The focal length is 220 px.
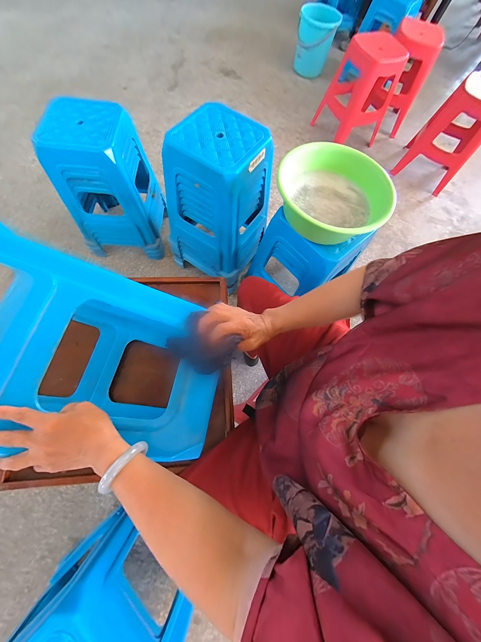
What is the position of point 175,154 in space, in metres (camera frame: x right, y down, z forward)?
(-0.201, -0.513, 0.693)

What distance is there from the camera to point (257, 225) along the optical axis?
103.4 cm

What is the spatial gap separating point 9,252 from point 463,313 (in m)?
0.610

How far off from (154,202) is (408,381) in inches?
50.45

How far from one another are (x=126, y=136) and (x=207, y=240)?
51.9cm

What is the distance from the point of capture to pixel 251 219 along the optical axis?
3.221ft

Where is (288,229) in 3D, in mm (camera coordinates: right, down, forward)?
(156, -299, 736)

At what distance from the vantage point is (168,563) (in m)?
0.249

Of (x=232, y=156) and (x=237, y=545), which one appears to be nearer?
(x=237, y=545)

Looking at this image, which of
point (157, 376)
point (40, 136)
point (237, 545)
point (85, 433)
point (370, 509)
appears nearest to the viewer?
point (370, 509)

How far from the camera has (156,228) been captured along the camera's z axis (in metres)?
1.198

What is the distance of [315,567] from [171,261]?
1294 mm

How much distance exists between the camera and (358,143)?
193.1 cm

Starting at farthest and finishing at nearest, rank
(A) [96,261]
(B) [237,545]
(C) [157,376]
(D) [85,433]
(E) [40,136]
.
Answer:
(A) [96,261] → (E) [40,136] → (C) [157,376] → (D) [85,433] → (B) [237,545]

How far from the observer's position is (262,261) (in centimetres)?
95.7

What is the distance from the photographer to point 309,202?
694 millimetres

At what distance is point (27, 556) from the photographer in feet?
2.821

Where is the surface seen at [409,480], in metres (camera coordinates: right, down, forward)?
(0.143, 0.134, 0.190)

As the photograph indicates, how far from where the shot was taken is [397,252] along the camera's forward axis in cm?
139.5

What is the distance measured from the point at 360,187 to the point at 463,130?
1.713 m

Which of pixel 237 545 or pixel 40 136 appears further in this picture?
pixel 40 136

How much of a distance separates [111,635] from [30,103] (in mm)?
2804

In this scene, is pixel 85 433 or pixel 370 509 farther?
pixel 85 433
